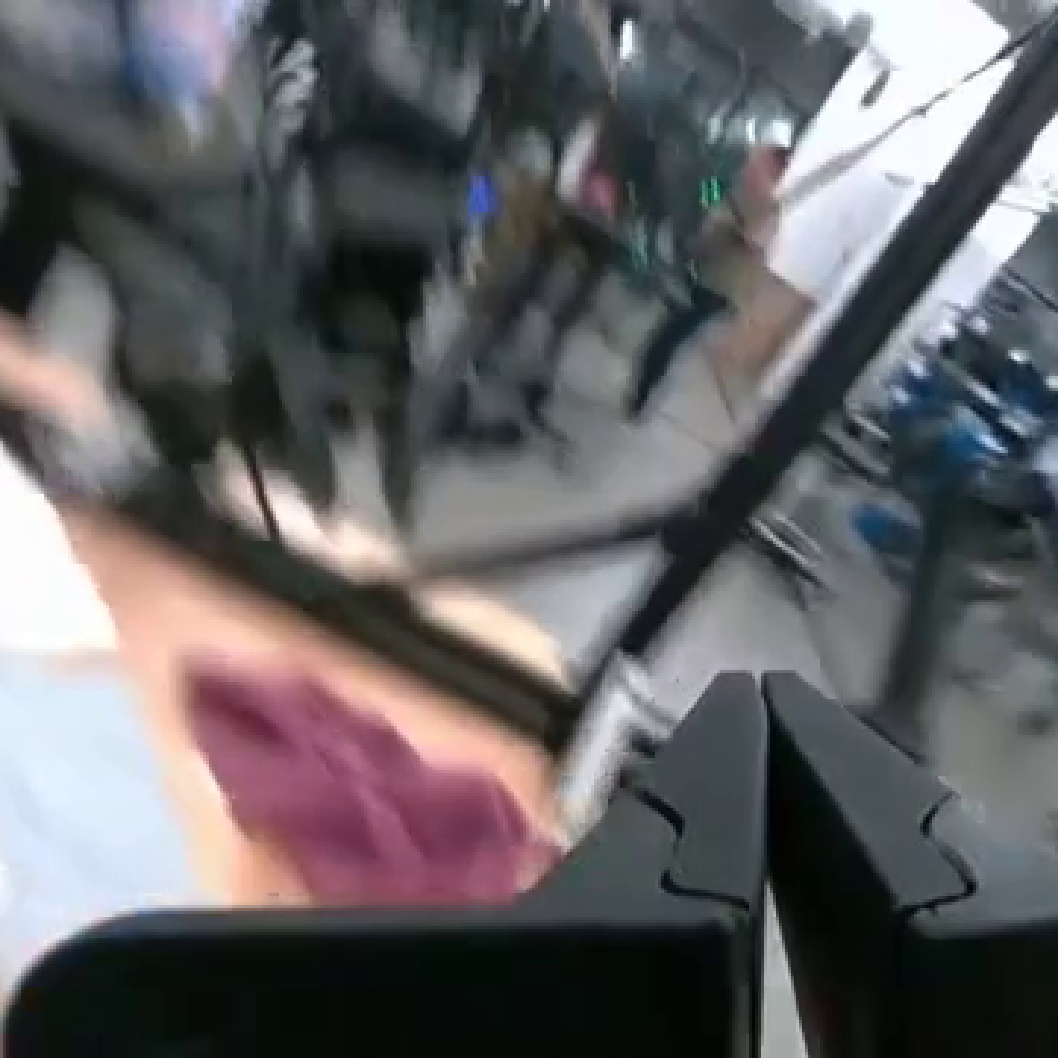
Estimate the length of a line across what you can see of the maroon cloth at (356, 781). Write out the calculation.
True size ≈ 10.9 cm
Endpoints: (304, 877), (387, 725)
Size in the image = √((387 - 304)² + (877 - 725)²) = 173 px
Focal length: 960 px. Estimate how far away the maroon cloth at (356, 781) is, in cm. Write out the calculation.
Depth = focal length · true size / size in the image = 960 · 10.9 / 173 = 60.5 cm
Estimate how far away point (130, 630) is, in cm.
61.0
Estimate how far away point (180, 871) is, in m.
0.490
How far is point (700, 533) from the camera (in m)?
0.719
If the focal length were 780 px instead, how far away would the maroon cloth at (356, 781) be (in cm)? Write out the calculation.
Depth = focal length · true size / size in the image = 780 · 10.9 / 173 = 49.1 cm
